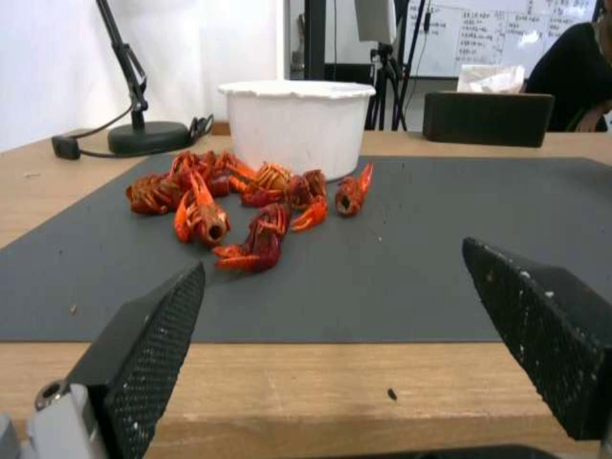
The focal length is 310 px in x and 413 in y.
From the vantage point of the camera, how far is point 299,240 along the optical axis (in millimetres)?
289

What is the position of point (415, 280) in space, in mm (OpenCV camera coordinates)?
(85, 27, 238)

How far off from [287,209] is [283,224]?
0.060ft

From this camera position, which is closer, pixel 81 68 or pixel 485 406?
pixel 485 406

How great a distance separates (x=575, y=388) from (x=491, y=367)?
4.51 inches

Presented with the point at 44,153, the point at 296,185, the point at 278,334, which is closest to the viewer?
the point at 278,334

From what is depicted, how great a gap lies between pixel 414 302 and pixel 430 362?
0.046 m

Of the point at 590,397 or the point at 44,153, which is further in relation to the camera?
the point at 44,153

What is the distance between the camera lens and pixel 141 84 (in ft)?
1.870

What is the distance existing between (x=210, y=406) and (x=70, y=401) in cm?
9.8

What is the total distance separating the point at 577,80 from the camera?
4.801ft

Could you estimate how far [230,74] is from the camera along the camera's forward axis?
2.209ft

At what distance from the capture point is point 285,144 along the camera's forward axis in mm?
386

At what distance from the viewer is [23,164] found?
488mm

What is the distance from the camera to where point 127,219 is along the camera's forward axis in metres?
0.321

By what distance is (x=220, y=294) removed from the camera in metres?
0.222

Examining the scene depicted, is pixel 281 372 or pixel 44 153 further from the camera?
pixel 44 153

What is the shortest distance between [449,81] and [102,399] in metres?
2.811

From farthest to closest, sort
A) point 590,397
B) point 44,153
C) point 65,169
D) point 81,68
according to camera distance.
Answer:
point 81,68
point 44,153
point 65,169
point 590,397

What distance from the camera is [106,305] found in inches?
8.28

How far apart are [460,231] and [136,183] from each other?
33.1 cm

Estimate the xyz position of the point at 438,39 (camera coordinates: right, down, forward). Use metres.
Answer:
(0.972, -1.057, 2.254)

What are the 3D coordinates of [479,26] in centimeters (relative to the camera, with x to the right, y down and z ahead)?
(127.3, -113.0, 224.7)
